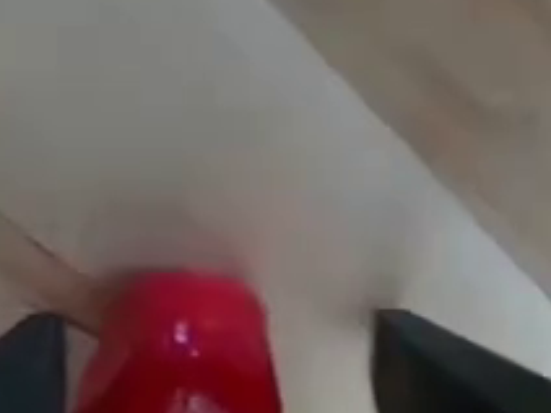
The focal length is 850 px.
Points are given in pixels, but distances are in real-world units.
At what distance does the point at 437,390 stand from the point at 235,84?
3.8 cm

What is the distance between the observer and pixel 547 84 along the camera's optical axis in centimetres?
9.1

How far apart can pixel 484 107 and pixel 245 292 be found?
3.8 cm

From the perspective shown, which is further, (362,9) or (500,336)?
(500,336)

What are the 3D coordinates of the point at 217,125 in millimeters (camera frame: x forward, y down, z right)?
(94, -9, -7)

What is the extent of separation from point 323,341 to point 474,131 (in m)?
0.038

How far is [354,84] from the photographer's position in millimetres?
91

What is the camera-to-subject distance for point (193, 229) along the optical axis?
0.104 m

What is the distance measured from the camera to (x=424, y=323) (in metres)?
0.104

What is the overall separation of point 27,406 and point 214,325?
2.9 cm

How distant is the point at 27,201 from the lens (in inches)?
3.99

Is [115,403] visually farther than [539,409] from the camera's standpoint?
Yes

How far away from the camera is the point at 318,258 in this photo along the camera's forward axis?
0.108 m

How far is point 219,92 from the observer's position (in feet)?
0.300

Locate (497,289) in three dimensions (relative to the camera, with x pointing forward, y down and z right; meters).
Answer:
(0.112, 0.010, 0.027)

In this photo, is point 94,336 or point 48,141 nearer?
point 48,141

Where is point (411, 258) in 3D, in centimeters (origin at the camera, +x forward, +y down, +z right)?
(10.8, 0.6, 1.6)

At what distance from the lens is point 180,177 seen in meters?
0.099

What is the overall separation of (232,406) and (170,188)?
1.07 inches

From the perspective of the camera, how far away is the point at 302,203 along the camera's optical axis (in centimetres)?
10.2
